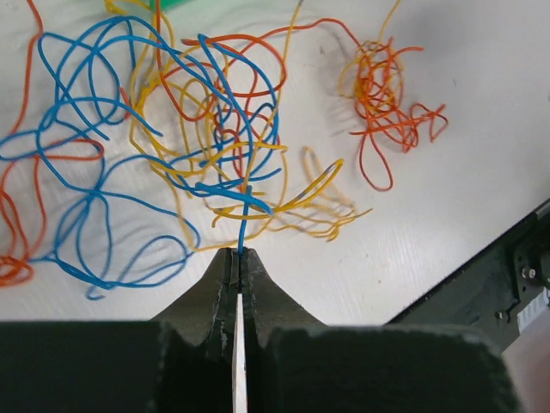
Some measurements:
Question: depth from camera for point 411,92
Answer: 31.4 cm.

Question: Of the two, point 335,28 and point 428,71, which is closest to the camera?
Answer: Point 335,28.

Question: Is point 49,183 nearer to the point the photo was taken from than point 503,297? Reply YES or NO.
Answer: YES.

Question: Say how much deeper point 270,149 sits than point 105,199.
Answer: 5.0 cm.

Question: Could you tell me how far apart point 335,28 and point 503,297 really are?
Answer: 35.0 cm.

